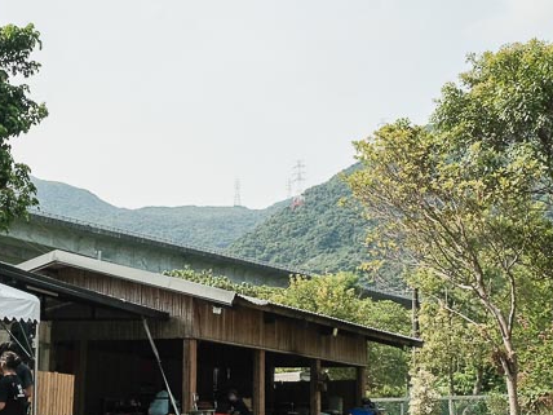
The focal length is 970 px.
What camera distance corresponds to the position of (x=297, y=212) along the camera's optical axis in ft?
258

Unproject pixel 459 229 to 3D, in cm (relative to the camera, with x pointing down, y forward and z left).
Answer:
(34, 1587, -285)

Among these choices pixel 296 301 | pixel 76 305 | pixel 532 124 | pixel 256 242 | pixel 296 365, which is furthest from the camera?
pixel 256 242

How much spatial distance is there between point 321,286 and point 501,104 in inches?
1054

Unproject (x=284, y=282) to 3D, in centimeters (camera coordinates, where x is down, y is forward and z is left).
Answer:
(433, 5682, -43)

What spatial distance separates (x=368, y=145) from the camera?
16.3 m

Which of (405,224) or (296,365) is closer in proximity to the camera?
(405,224)

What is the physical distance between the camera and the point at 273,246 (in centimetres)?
7457

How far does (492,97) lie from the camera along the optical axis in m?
14.4

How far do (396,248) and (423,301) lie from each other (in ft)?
73.6

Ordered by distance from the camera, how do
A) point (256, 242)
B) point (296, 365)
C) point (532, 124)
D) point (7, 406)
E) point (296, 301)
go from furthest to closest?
point (256, 242) → point (296, 301) → point (296, 365) → point (532, 124) → point (7, 406)

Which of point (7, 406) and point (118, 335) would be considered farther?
point (118, 335)

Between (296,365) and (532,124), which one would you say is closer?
(532,124)

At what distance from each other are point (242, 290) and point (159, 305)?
24920 millimetres

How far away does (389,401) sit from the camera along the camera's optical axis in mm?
31166

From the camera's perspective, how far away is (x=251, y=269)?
54360 millimetres

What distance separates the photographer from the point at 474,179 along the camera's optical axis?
1539 cm

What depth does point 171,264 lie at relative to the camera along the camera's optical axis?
49.0 m

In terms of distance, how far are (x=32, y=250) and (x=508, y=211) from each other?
28605 millimetres

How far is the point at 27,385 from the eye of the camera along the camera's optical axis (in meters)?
10.6

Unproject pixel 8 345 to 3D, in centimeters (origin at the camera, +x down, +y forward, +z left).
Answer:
(221, 1509, 425)

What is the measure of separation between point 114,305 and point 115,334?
12.8 feet

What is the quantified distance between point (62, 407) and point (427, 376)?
549cm
